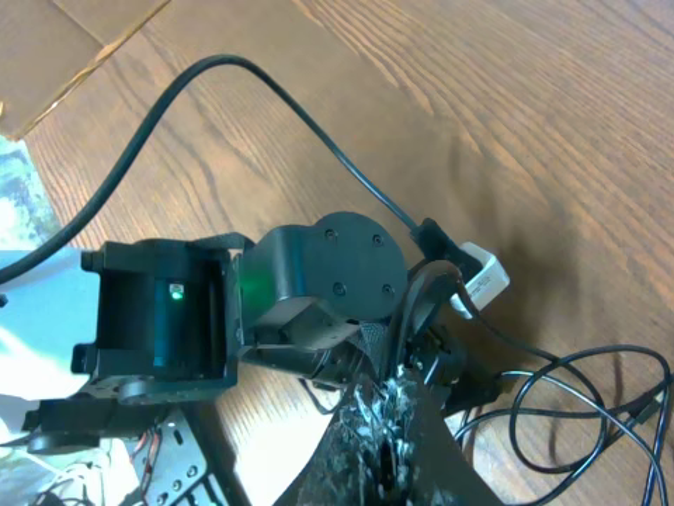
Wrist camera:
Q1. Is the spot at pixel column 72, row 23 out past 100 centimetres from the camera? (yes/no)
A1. no

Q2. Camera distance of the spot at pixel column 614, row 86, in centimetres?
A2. 41.5 centimetres

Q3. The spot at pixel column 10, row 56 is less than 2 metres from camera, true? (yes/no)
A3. yes

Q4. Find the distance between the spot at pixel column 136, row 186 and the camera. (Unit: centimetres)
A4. 62.9 centimetres

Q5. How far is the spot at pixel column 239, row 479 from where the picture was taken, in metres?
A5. 0.435 metres

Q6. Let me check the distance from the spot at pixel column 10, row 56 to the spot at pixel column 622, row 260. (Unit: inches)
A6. 33.5 inches

